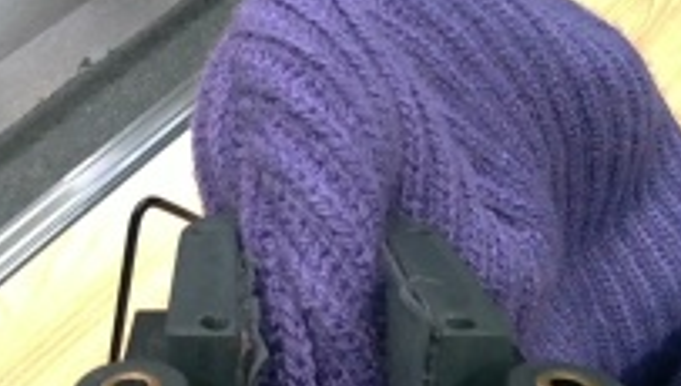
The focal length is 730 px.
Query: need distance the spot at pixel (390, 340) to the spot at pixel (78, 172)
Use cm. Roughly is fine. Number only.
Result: 131
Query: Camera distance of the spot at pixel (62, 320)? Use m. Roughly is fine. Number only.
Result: 0.39
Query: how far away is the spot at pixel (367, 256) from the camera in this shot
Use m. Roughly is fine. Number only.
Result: 0.10
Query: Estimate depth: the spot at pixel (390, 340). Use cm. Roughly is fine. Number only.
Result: 9
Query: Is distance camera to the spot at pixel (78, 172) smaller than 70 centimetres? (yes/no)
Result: no
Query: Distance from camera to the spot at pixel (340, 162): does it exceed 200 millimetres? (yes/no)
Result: no
